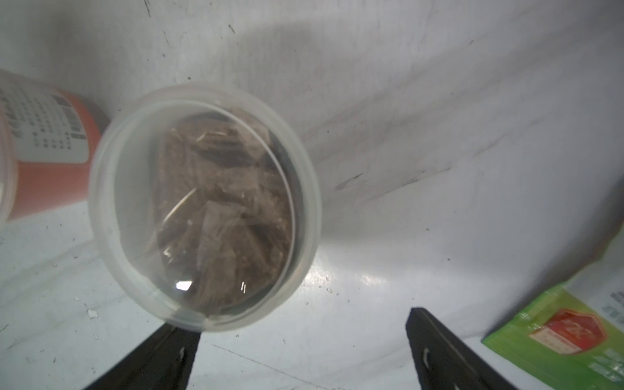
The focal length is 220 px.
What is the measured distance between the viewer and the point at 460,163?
0.11m

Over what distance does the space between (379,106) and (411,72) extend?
2.1 cm

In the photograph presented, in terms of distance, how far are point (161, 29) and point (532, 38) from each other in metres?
0.19

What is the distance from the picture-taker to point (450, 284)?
0.404 ft

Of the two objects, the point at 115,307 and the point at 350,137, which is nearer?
the point at 350,137

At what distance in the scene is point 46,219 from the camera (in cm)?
15.1

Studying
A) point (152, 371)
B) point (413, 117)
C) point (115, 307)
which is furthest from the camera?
point (115, 307)

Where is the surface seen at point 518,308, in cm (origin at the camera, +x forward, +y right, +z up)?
(12.1, 12.0, -5.9)

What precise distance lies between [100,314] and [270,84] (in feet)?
0.63

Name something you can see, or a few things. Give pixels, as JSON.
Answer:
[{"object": "green cup", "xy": [205, 202]}]

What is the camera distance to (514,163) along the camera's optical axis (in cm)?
11.0

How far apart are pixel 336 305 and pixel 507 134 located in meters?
0.12

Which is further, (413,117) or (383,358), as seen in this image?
(383,358)

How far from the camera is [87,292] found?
0.16 metres

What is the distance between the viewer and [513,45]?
0.10 meters

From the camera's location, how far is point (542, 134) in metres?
0.11

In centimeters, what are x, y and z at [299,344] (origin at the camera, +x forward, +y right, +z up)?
(14.2, -0.3, -9.0)

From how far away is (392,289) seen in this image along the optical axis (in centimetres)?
12.8
